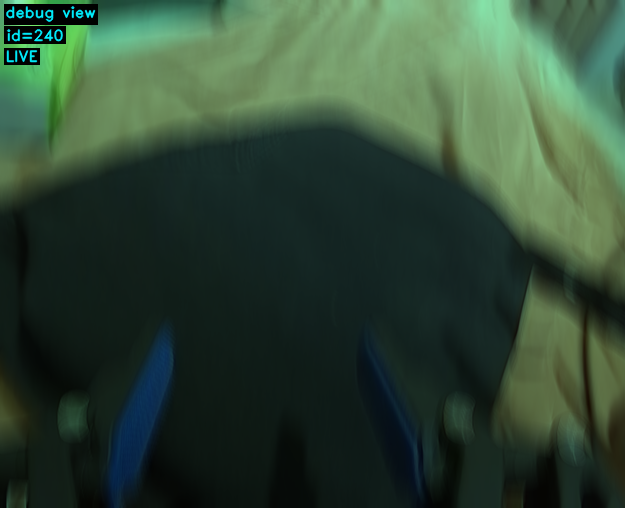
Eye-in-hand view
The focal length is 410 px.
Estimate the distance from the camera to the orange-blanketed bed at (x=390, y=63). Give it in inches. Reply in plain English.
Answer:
Seen from the camera, the orange-blanketed bed at (x=390, y=63) lies at a depth of 15.2 in.
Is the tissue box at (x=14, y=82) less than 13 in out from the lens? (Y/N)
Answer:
Y
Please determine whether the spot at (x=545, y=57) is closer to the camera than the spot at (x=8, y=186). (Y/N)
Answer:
N
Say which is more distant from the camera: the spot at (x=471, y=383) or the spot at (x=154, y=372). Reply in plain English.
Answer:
Measured from the camera, the farther of the spot at (x=471, y=383) and the spot at (x=154, y=372) is the spot at (x=471, y=383).
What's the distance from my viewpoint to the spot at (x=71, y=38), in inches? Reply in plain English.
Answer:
From where the picture was taken, the spot at (x=71, y=38) is about 8.2 in away.
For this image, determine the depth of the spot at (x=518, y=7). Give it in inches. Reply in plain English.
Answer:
From the lens, the spot at (x=518, y=7) is about 44.5 in away.
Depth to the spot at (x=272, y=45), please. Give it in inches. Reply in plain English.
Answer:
The range from the camera to the spot at (x=272, y=45) is 14.2 in.
